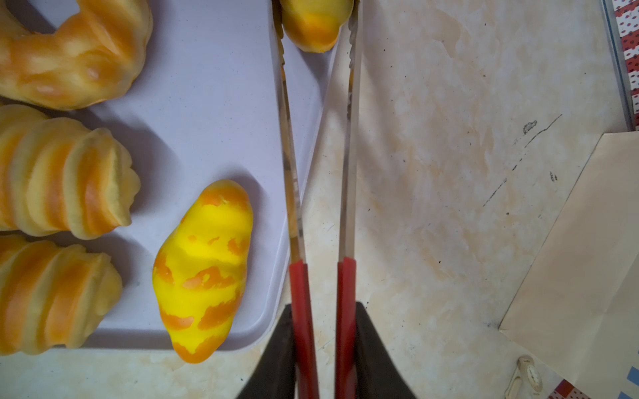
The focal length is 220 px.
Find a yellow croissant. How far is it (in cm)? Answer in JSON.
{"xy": [70, 182], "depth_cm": 12.0}
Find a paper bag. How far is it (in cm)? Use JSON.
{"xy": [571, 318], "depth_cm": 23.6}
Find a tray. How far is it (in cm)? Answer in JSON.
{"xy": [194, 122], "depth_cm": 16.5}
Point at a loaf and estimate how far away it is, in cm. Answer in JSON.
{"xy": [72, 68], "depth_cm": 12.5}
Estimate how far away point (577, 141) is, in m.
0.281
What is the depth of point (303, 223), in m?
0.202
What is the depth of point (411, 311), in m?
0.251
